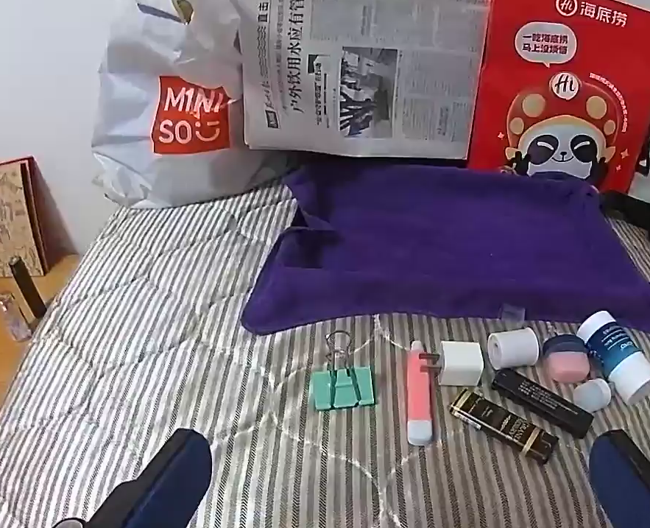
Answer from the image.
distant one of the green binder clip at (344,386), the red paper bag at (572,80) - The red paper bag.
the white charger plug at (459,364) distance from lens - 11.7 inches.
the newspaper at (358,73)–pixel (640,301) distance - 14.6 inches.
distance from the white Miniso bag at (174,102) to the red paper bag at (572,80) - 17.3 inches.
pixel (500,461) depth value - 10.1 inches.
the white charger plug at (459,364) → the white roll at (513,347) length - 1.8 inches.
true distance the green binder clip at (344,386) to the pink jar at (566,361) - 6.7 inches.
